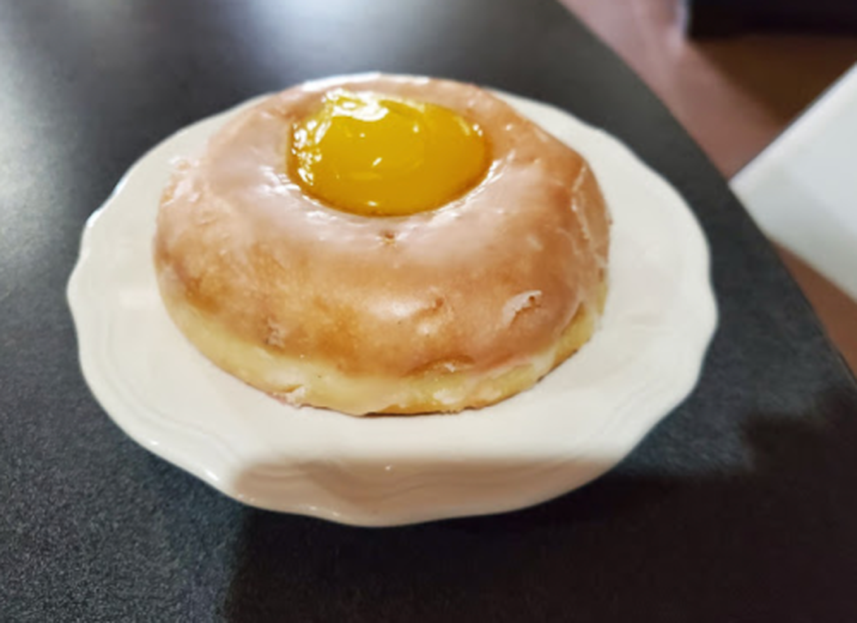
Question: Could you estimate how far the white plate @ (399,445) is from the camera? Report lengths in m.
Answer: 0.25 m

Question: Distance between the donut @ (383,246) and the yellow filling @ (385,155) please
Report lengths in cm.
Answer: 3 cm

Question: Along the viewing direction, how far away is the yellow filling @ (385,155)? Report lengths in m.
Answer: 0.27 m

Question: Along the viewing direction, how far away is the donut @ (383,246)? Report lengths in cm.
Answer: 26 cm

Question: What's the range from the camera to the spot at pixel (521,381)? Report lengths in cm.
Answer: 26 cm

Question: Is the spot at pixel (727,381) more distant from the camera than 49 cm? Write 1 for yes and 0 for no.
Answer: 0

